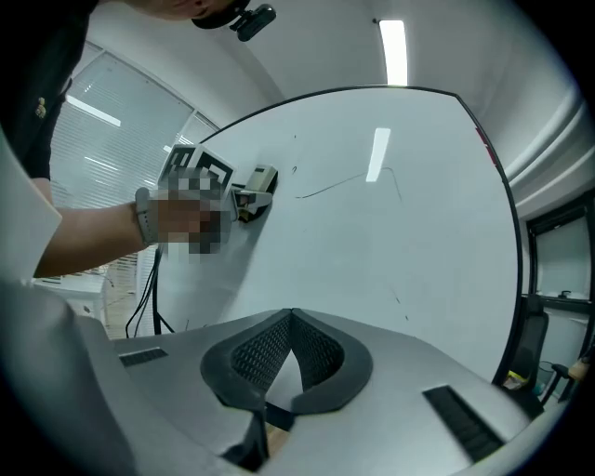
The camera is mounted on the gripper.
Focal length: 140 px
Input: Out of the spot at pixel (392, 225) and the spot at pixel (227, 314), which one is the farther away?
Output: spot at pixel (227, 314)
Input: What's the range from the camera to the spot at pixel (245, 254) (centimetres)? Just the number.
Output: 31
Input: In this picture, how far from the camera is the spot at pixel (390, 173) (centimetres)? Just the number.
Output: 21
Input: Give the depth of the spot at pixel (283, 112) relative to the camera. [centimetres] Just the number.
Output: 37
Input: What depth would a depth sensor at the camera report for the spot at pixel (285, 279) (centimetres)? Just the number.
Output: 26
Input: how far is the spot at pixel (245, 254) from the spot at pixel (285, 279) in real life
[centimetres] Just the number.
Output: 11
